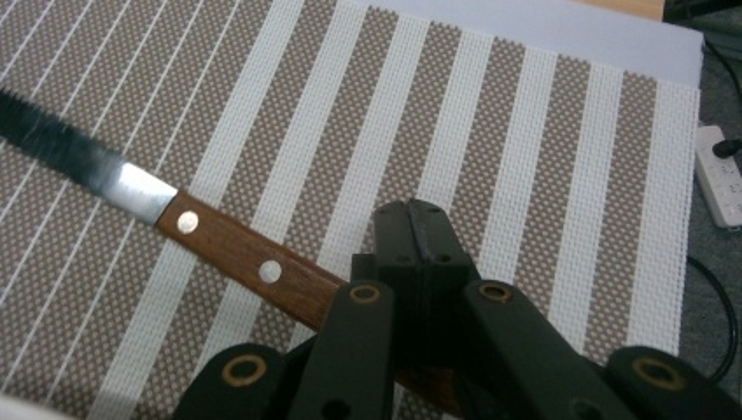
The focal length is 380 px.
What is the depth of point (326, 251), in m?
0.11
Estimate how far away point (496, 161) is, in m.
0.12
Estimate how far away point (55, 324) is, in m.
0.11
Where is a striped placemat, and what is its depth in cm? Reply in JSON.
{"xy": [315, 109], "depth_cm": 12.4}
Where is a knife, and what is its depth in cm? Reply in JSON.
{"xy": [294, 284], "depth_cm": 9.9}
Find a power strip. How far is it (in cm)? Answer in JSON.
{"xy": [718, 170], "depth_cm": 79.1}
